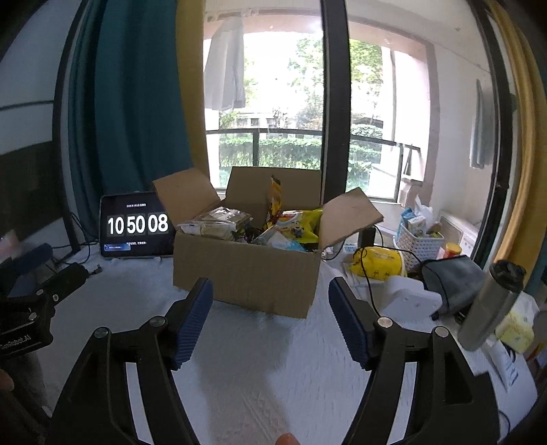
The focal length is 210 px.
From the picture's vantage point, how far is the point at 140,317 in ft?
1.043

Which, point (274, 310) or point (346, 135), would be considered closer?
point (274, 310)

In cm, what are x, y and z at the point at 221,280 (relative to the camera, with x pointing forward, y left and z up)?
(36.3, 9.0, -10.2)

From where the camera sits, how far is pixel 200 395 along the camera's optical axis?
0.666 ft

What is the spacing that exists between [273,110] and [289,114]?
159 mm

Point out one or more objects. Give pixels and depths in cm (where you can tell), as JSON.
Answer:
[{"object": "dark grey pouch", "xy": [451, 281]}, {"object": "yellow pouch", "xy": [378, 262], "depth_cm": 41.1}, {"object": "white lattice basket", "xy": [418, 241], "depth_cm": 39.7}, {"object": "steel flask", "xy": [492, 305]}, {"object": "clock", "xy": [135, 227], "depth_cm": 48.6}, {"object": "open brown cardboard box", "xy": [246, 270], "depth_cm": 35.1}]

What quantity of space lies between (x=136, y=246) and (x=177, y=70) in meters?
0.462

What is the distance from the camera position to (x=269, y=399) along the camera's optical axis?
20.8 cm

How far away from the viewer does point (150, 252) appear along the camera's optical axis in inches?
19.40

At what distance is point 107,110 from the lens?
0.391 m

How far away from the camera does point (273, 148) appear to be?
192.3 centimetres

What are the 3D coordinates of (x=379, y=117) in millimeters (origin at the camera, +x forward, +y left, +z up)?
(1728, -1092, 1068)

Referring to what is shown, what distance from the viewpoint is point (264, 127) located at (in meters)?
1.842

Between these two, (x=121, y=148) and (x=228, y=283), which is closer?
(x=228, y=283)

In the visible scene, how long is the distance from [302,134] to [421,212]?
5.354 feet

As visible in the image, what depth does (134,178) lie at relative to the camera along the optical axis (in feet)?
1.635

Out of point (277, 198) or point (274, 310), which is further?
point (277, 198)

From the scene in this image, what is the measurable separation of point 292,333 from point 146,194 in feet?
1.635
